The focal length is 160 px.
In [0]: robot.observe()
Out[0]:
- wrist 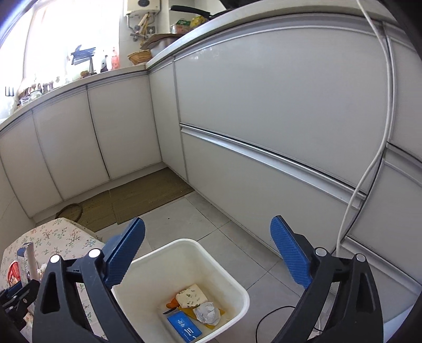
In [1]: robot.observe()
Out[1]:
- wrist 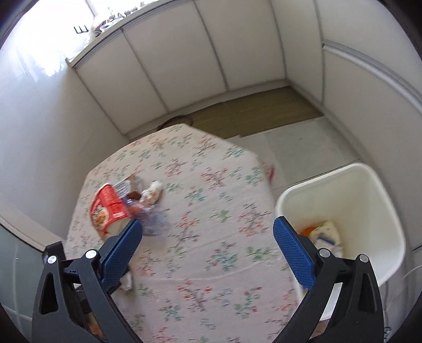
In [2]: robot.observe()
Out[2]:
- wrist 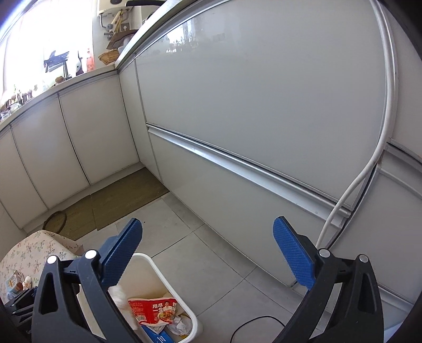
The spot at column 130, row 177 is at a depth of 1.069m.
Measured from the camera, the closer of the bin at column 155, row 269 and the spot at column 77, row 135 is the bin at column 155, row 269.
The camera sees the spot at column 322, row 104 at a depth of 0.144m.
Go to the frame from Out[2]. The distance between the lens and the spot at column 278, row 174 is 0.249m.
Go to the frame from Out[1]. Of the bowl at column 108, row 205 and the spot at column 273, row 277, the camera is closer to the spot at column 273, row 277.
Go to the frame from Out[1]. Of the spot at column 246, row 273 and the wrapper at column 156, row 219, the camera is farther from the wrapper at column 156, row 219.
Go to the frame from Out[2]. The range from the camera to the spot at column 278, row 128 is 0.212m.
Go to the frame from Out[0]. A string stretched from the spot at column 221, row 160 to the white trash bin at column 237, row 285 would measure 0.401m.
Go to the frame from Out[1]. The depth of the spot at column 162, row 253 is 0.256m.
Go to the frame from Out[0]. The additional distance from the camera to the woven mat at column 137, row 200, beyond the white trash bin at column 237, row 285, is 0.659m.
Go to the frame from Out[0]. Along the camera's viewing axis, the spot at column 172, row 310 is 0.359m out.
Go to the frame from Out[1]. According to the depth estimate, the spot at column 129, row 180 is 0.344m from the camera.
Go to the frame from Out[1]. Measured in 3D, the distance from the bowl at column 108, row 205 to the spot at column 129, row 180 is 0.100m.
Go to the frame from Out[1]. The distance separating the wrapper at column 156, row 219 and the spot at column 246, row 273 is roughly 0.172m.
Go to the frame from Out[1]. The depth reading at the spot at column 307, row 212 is 0.289m.
